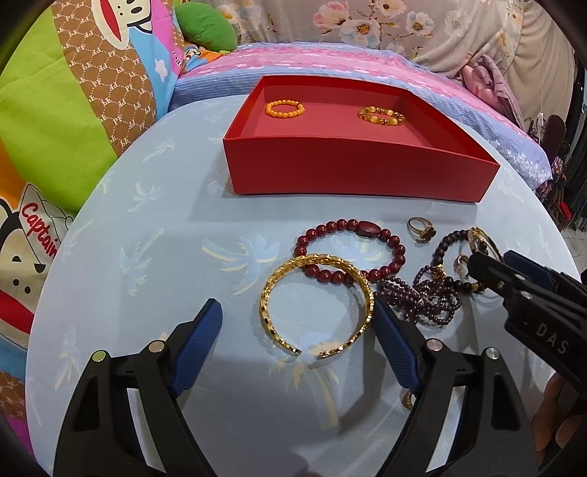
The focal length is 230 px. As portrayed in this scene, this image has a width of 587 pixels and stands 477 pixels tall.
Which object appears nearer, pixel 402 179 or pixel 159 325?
pixel 159 325

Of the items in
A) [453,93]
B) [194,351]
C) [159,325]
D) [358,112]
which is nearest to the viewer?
[194,351]

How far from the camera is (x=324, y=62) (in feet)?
1.557

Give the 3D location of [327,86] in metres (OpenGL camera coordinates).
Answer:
(0.053, 0.237, -0.293)

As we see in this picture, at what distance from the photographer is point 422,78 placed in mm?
570

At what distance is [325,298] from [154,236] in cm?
13.1

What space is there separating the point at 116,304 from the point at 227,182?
134 millimetres

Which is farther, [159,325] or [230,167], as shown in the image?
[230,167]

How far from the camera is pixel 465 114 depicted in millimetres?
382

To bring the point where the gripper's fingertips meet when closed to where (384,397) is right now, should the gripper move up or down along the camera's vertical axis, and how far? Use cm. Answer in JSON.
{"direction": "down", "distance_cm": 4.6}

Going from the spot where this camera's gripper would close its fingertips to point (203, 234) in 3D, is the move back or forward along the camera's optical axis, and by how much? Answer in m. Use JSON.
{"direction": "forward", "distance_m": 0.019}

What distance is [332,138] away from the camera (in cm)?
13.2

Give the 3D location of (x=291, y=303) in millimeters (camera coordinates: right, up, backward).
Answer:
(-1, -36, -121)

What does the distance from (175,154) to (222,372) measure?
0.756 feet

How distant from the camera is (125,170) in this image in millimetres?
209

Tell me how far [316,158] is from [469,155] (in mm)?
180

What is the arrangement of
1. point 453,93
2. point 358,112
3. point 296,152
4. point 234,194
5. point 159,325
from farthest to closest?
1. point 453,93
2. point 358,112
3. point 234,194
4. point 296,152
5. point 159,325

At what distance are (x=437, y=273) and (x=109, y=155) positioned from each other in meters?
0.394

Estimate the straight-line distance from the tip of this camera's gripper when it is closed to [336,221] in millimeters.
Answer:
62

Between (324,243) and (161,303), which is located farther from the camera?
(324,243)

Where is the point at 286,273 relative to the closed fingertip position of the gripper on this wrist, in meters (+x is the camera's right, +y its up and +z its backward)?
(-0.004, 0.014, -0.002)

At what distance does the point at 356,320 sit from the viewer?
0.115 m

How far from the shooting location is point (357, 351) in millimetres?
104

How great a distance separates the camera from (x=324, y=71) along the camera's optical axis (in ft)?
1.238

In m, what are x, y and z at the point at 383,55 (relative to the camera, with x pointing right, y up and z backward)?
(0.429, 0.873, -0.753)

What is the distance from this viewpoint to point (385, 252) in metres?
0.142

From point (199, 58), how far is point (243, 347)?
0.793 meters
